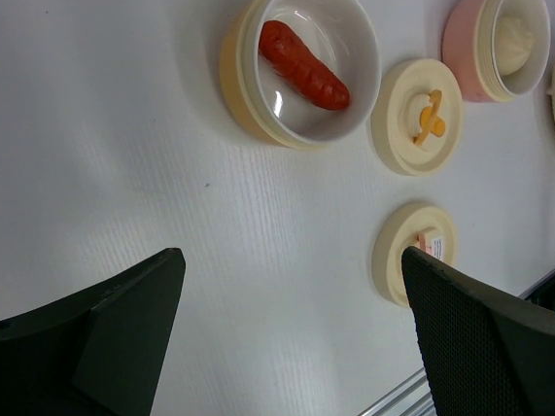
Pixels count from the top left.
- Is it the case that point 292,5 lies farther from the camera than point 78,10?
- yep
- Does point 444,392 lie farther from the camera than point 53,34?
- nope
- Estimate the camera's range to point 44,180. Measure in centimetres. A rough figure will do. Tell me briefly.
- 23 cm.
- Is point 536,26 farther from the camera than point 0,265, or is it the other way around? Tell me briefly.
- Point 536,26, I'd say.
- Point 78,10 is how far from point 536,26, in centimetres? A rough figure will do. Tell me briefly.
- Best guess: 43 cm.
